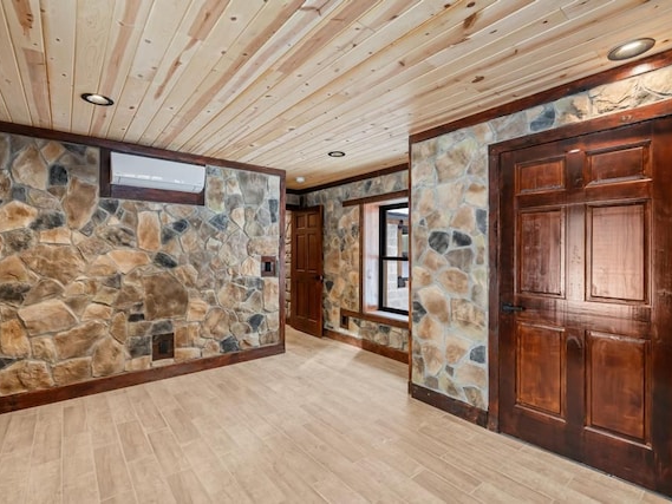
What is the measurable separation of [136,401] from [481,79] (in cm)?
388

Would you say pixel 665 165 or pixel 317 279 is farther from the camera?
pixel 317 279

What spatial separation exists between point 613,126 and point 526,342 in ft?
5.03

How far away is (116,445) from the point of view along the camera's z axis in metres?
2.47

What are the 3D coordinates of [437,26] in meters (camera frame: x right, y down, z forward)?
(0.49, -1.10, 1.69)

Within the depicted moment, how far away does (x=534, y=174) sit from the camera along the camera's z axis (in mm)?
2520

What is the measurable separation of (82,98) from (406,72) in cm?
229

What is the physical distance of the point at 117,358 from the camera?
3500 mm

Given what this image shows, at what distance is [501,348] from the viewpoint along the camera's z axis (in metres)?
2.68

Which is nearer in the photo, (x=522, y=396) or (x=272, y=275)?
(x=522, y=396)

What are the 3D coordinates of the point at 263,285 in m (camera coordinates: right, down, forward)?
(-0.97, 0.44, 4.60)

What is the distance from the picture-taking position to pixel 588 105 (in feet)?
7.34

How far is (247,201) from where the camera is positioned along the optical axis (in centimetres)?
444

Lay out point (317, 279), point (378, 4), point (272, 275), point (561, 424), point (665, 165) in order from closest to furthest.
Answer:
point (378, 4), point (665, 165), point (561, 424), point (272, 275), point (317, 279)

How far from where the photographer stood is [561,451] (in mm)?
2357

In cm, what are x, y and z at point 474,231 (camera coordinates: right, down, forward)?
(114, -17, 285)

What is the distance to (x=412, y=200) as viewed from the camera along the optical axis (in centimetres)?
335

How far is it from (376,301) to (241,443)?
3055 millimetres

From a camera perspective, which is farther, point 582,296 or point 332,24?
point 582,296

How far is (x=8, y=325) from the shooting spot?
299 cm

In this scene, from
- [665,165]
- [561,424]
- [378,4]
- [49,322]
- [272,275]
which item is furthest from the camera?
[272,275]

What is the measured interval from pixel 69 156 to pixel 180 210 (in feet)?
3.59

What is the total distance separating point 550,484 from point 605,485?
317 mm
